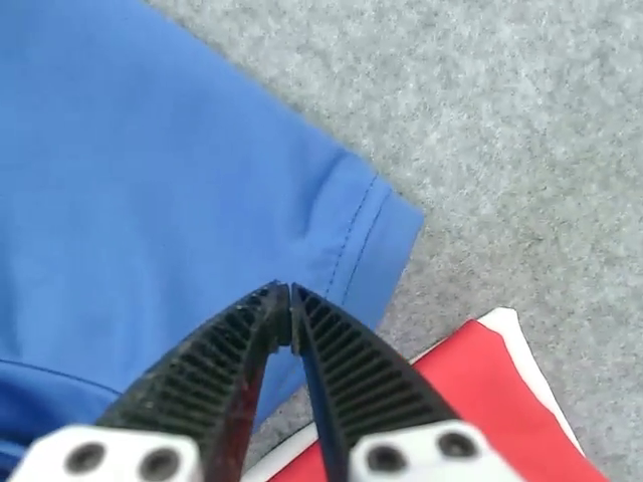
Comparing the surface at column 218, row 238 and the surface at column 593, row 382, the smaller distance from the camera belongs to the surface at column 218, row 238.
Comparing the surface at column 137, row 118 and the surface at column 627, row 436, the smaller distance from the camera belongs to the surface at column 137, row 118.
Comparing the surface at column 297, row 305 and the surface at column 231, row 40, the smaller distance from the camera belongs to the surface at column 297, row 305.
